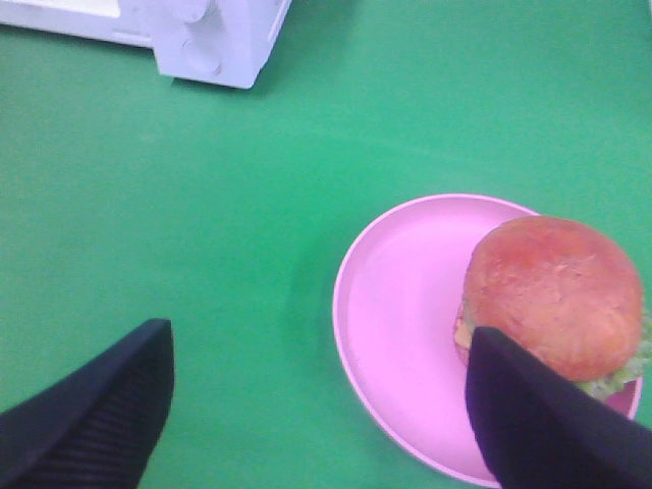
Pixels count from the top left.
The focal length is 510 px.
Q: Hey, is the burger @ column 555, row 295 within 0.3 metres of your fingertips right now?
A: yes
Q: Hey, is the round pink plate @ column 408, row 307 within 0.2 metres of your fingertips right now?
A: no
